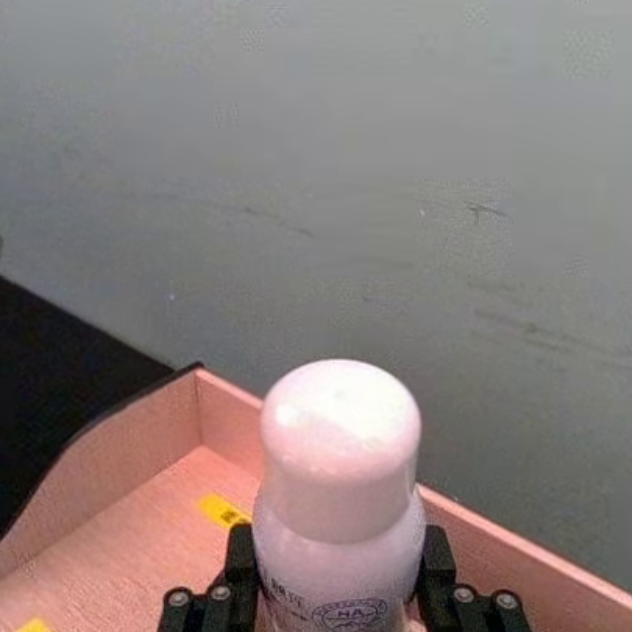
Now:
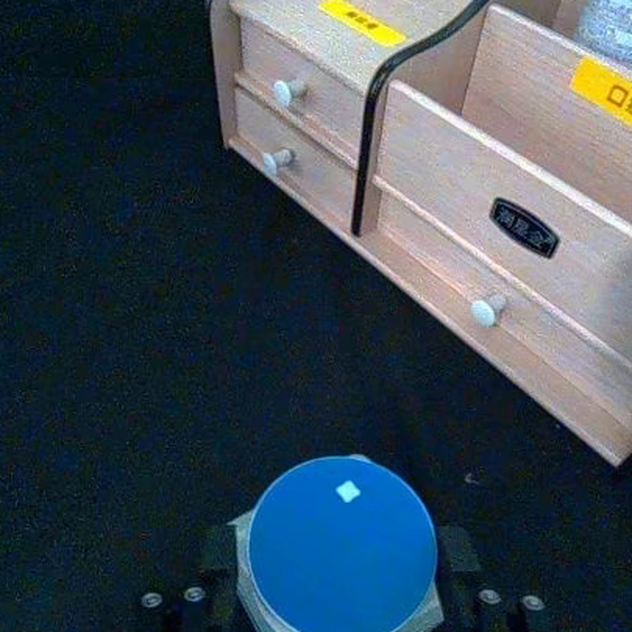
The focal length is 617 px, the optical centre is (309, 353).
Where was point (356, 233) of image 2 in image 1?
out of view
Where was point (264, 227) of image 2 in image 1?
out of view
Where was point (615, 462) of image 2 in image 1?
out of view
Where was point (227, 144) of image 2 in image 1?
out of view
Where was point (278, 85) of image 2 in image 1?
out of view
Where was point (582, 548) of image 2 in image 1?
out of view
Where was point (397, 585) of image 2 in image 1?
out of view
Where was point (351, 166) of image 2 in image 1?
out of view
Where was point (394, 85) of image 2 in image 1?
out of view
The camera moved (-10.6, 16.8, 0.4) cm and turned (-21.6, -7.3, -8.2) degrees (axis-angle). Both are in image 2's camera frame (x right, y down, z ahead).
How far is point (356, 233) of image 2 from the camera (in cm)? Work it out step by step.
Same point in image 1: out of view, so can't triangulate
Estimated depth: about 31.1 cm
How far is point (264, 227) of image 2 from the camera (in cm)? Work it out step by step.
Same point in image 1: out of view, so can't triangulate
Estimated depth: about 32.4 cm
